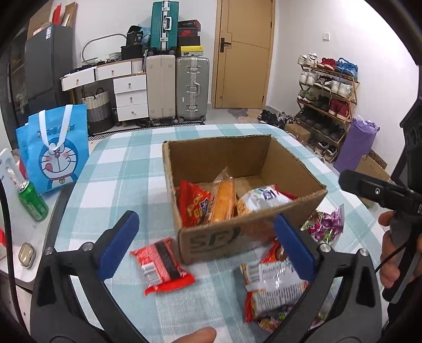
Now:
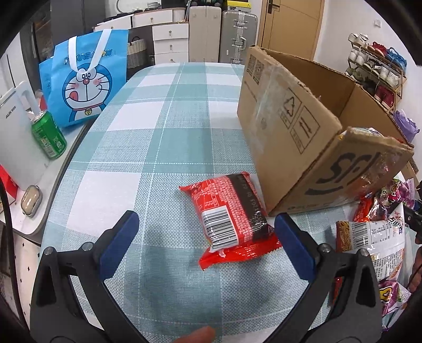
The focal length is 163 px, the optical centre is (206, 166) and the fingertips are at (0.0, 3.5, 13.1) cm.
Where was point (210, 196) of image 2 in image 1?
[145, 257]
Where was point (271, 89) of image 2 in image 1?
[169, 186]
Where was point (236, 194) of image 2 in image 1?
[159, 255]
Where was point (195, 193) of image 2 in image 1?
[138, 255]
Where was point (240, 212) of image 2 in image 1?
[161, 265]
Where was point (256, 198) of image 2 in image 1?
[170, 256]
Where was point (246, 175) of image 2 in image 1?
[168, 241]
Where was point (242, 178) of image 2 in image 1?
[163, 244]
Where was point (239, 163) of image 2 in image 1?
[168, 230]
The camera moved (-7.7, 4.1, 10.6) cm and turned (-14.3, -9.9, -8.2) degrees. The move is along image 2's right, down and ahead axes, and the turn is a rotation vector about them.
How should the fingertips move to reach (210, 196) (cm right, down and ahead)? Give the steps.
Same point in image 1: (145, 257)
Lens distortion: too large to triangulate
Depth ≈ 14.3 cm
Right of the camera = (x − centre x) × depth / focal length = (210 − 206) × 14.3 / 163 = 0.4 cm
Down from the camera = (y − centre y) × depth / focal length = (196 − 166) × 14.3 / 163 = 2.6 cm
Offset = (right, down, depth) − fingertips = (0.4, 2.6, 14.3) − (0.0, 3.5, 13.1) = (0.4, -0.9, 1.2) cm
Between the fingers? maybe
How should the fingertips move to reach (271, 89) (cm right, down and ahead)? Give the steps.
Same point in image 1: (169, 186)
Lens distortion: too large to triangulate
Depth ≈ 13.8 cm
Right of the camera ≈ 6.4 cm
Down from the camera ≈ -7.6 cm
Offset = (right, down, depth) − fingertips = (6.4, -7.6, 13.8) − (0.0, 3.5, 13.1) = (6.4, -11.1, 0.7) cm
Between the fingers? no
